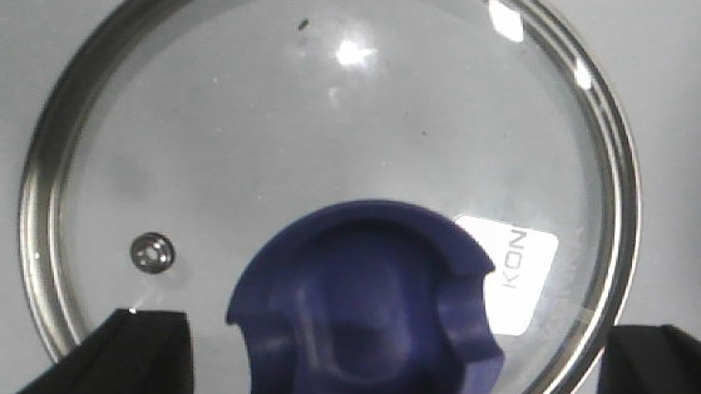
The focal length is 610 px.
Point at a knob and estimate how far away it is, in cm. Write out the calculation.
Location: (365, 329)
Edges: (248, 358), (484, 304)
Apparent size = sqrt((484 - 248)^2 + (358 - 304)^2) = 242 px
True size: about 5.1 cm
Depth = focal length * true size / apparent size = 610 * 5.1 / 242 = 12.9 cm
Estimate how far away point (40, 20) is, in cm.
15.6
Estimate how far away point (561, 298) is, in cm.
20.4
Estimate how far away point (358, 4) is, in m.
0.167
